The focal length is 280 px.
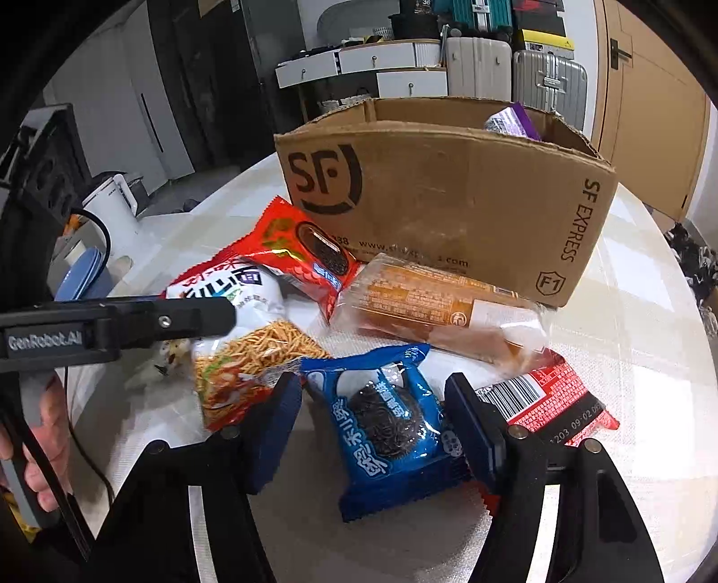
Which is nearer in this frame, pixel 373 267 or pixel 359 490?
pixel 359 490

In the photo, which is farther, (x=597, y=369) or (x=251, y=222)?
(x=251, y=222)

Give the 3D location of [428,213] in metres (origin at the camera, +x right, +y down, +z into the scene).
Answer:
(0.035, -0.061, 0.163)

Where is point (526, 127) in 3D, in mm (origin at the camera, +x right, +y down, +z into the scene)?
(107, -128, 137)

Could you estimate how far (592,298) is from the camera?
0.17 metres

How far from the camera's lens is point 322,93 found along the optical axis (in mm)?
1565

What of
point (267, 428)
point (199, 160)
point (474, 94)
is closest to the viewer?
point (267, 428)

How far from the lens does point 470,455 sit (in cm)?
7.9

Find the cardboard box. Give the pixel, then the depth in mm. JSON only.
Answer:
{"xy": [448, 197], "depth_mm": 148}

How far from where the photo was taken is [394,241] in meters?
0.19

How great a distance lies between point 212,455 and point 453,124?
0.33 m

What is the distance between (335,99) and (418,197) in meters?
2.06

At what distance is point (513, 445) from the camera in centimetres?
6.7

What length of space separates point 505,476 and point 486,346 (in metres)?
0.09

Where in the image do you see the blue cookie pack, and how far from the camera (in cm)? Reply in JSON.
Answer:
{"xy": [385, 420], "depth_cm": 10.7}

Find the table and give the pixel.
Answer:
(637, 341)

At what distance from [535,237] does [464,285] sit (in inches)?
2.17

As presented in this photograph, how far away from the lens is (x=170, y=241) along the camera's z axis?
12.99 inches

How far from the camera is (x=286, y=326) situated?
0.14 meters

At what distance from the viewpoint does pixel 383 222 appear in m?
0.18
